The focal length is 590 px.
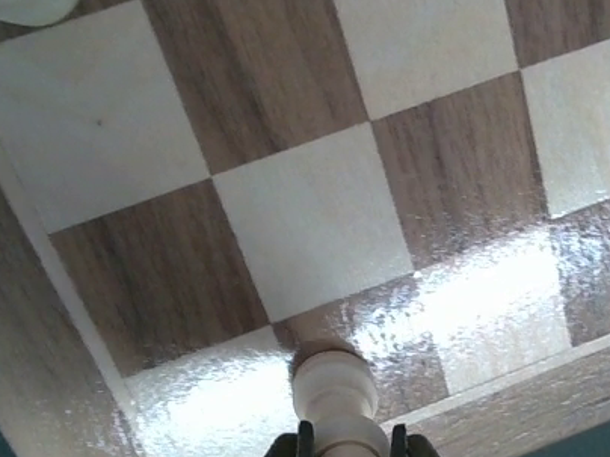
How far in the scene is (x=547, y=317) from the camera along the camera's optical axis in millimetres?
122

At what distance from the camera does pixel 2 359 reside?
0.361 feet

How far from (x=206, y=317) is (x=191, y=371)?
0.46 inches

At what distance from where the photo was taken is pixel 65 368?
0.112 m

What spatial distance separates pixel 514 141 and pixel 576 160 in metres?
0.014

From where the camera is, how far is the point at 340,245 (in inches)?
4.41

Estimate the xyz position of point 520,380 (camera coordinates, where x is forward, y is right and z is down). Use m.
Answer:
(0.125, 0.047, 0.033)

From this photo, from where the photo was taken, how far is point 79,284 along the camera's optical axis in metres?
0.108

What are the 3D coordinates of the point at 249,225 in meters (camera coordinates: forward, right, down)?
(0.109, -0.010, 0.000)

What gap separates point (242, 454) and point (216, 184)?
56 millimetres

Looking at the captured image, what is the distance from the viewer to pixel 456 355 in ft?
0.399

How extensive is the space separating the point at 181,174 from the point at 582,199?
78mm

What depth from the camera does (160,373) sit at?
0.375 feet

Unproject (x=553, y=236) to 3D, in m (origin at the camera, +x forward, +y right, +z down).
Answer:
(0.117, 0.051, 0.002)

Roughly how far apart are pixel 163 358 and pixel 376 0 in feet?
0.247

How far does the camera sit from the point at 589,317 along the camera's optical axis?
0.123 meters

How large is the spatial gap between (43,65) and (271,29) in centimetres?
3.7

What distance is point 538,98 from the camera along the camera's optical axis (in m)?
0.109
